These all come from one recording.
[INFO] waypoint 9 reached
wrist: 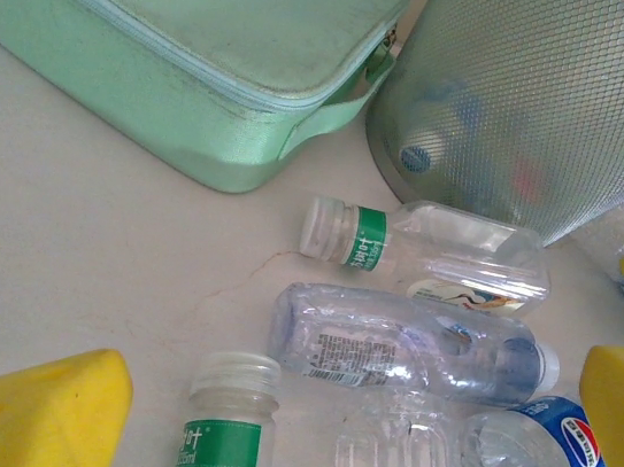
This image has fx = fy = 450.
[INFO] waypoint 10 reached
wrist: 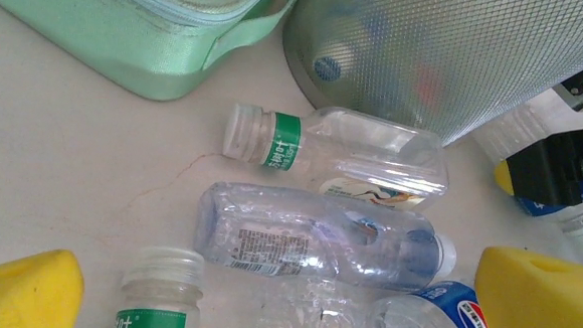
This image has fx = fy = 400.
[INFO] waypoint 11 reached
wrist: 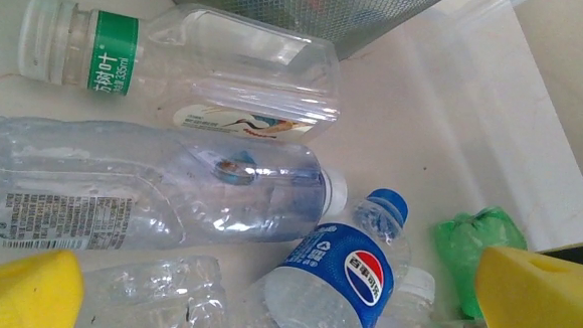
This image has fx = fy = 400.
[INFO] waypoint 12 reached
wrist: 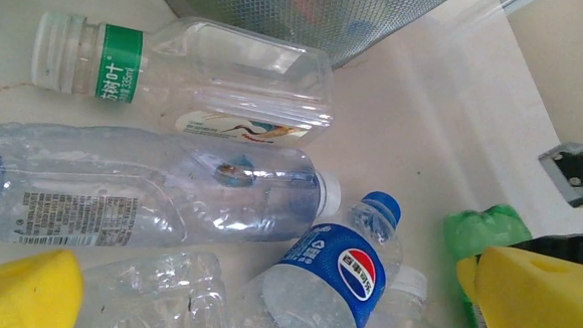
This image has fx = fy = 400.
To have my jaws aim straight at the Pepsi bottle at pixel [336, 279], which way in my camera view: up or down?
Down from the camera's view.

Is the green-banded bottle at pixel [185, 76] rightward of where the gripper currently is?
no

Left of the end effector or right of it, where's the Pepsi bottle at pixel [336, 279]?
Confirmed: right.

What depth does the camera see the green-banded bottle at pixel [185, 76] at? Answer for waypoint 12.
About 0.204 metres.

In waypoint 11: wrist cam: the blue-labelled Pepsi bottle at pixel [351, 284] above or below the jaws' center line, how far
Just 0.077 metres down.

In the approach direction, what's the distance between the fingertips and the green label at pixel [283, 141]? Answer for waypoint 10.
Around 0.168 metres to go.

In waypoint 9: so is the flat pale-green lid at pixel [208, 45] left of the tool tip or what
yes

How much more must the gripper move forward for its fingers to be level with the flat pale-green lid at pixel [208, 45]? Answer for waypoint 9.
Something like 0.184 metres.

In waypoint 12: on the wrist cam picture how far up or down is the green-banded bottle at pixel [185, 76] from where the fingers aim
0.005 metres up.

